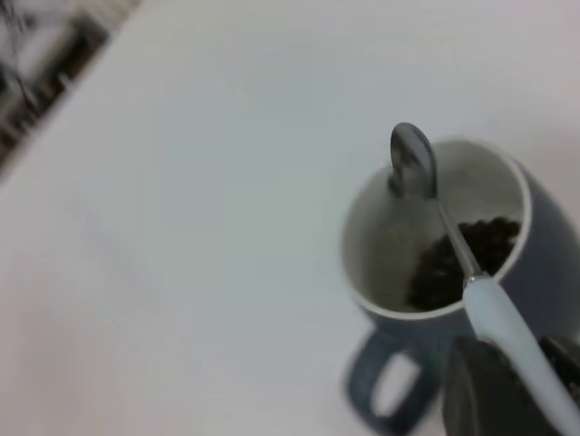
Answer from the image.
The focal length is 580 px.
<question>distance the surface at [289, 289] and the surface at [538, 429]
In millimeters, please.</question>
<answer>274mm</answer>
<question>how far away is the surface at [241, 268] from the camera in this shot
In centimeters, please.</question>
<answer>39.2cm</answer>
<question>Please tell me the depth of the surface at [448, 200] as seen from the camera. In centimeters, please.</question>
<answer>25.3cm</answer>
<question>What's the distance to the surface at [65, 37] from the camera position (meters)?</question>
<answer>1.063m</answer>
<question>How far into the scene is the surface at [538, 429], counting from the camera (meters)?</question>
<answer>0.089m</answer>
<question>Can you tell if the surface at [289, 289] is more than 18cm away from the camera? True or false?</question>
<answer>true</answer>
